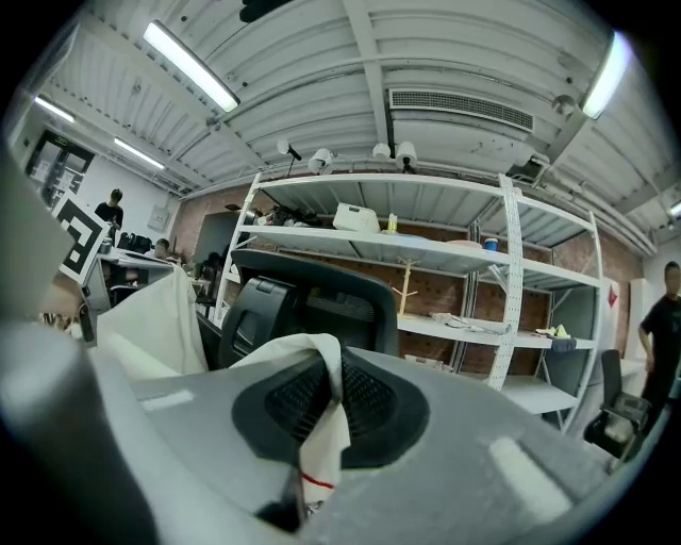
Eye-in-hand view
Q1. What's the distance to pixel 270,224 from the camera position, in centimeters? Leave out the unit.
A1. 122.4

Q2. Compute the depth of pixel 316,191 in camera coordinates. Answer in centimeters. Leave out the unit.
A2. 123.7

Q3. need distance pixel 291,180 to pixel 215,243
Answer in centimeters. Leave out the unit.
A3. 127.6

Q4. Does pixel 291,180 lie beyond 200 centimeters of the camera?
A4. no

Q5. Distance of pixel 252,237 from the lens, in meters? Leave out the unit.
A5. 1.411

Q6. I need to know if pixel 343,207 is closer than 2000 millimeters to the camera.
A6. yes

